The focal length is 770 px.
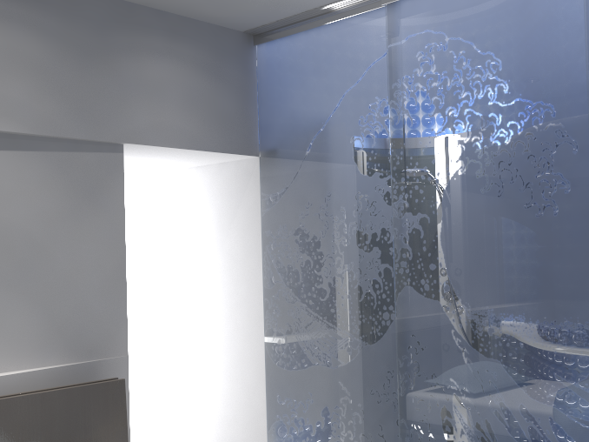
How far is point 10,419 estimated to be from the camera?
10.9ft

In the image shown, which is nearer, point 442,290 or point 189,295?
point 442,290

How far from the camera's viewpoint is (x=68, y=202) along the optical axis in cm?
382

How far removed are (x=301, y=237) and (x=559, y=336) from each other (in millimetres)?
1643

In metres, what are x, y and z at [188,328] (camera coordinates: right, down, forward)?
(-0.71, 0.73, 5.23)

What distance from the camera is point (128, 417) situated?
4.00 meters

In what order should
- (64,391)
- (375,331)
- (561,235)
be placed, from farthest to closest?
(375,331)
(64,391)
(561,235)

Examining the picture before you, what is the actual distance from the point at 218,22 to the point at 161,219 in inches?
62.1

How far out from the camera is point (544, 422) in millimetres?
3351

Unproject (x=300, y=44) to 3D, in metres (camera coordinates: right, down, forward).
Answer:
(0.03, -1.02, 4.47)

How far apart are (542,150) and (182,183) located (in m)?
2.67

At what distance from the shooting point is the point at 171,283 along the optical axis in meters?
5.37

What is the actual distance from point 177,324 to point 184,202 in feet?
2.75

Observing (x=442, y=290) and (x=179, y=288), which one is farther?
(x=179, y=288)

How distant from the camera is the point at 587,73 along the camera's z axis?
3203 mm

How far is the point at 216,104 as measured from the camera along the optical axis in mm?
4510

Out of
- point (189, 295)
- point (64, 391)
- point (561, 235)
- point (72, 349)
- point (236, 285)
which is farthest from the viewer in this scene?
point (189, 295)

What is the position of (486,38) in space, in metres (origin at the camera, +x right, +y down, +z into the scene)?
(0.90, -0.85, 3.57)

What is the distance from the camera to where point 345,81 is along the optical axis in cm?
422

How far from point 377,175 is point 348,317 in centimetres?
79

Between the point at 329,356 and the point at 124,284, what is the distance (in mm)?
1189

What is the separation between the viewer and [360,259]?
163 inches
